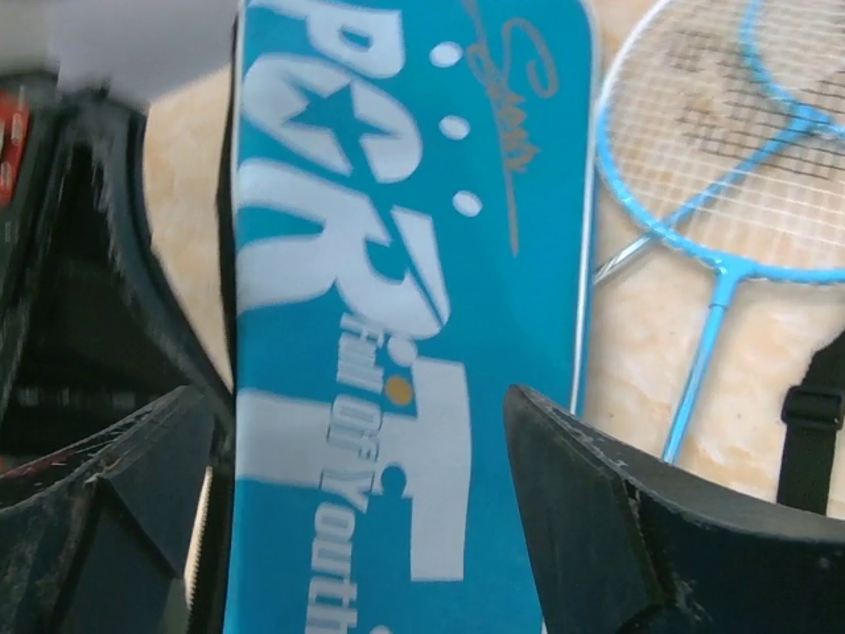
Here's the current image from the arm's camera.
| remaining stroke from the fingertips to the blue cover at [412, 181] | 146 millimeters |
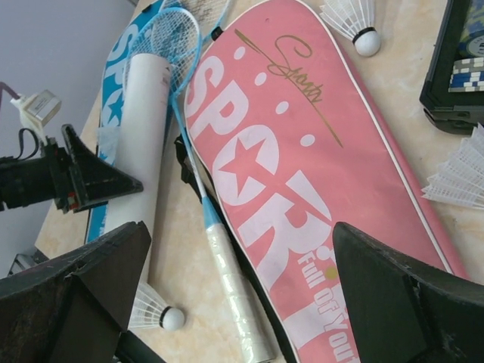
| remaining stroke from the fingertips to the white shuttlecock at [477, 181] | 71 millimeters |
